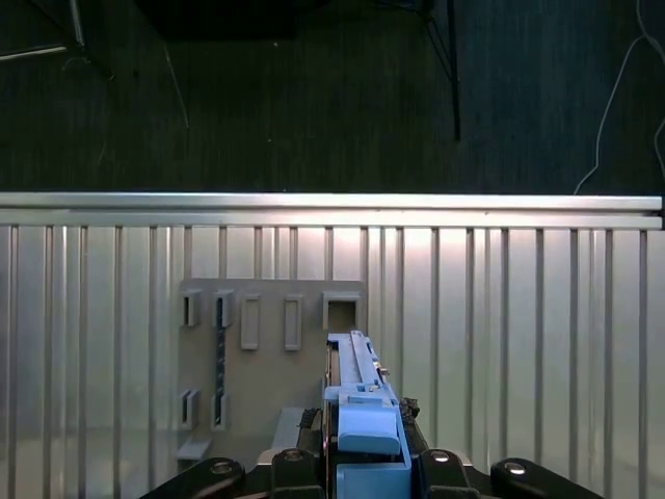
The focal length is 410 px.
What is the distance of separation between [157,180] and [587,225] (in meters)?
1.19

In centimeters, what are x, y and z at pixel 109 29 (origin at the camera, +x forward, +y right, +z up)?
(128.5, -70.5, 71.0)

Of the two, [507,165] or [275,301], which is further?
[507,165]

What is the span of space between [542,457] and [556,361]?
111 millimetres

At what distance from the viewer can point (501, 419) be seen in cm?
46.1

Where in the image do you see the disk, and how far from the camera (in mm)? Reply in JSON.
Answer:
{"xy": [358, 406], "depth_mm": 127}

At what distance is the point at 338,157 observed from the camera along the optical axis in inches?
50.12

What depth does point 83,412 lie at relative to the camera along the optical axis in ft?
1.51

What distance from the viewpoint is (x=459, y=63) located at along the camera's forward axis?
4.181 feet

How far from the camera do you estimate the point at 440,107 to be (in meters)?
1.27

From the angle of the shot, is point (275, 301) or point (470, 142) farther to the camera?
point (470, 142)

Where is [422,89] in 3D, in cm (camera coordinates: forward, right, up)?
(127.3, 27.9, 51.1)

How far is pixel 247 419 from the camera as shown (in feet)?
1.48

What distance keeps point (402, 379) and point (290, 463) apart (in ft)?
1.24

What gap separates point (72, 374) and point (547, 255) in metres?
0.55

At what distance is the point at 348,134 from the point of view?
1.27m

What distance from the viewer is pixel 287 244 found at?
46.0 centimetres

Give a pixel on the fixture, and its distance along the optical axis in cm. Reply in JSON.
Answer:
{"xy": [271, 343], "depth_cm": 44.8}

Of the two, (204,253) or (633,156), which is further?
(633,156)
